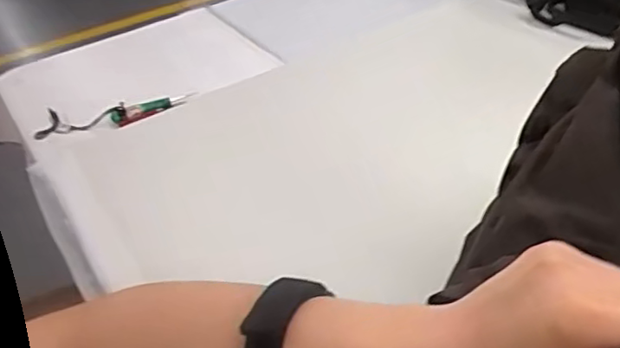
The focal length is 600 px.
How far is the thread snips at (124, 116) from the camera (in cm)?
84.5
